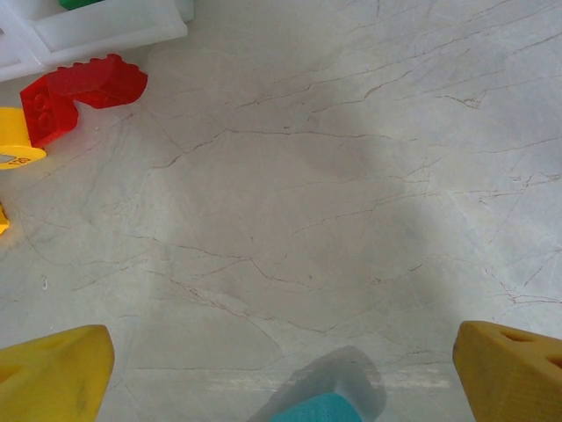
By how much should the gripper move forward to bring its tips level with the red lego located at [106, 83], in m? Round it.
0.17 m.
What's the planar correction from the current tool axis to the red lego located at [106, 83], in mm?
Left: 116 mm, up: 49 mm.
